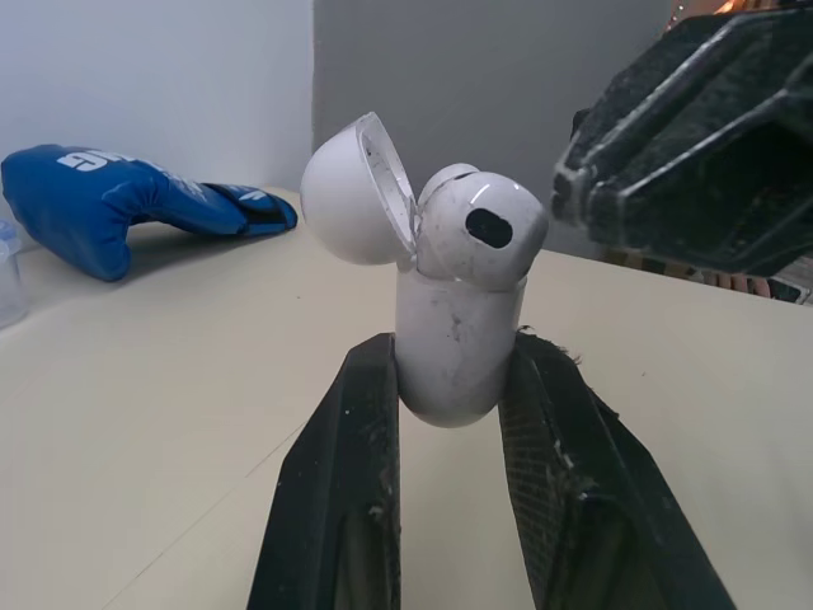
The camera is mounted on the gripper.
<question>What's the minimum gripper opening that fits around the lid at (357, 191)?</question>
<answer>0.7 inches</answer>
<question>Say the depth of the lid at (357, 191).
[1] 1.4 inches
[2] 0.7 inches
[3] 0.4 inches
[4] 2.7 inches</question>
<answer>4</answer>
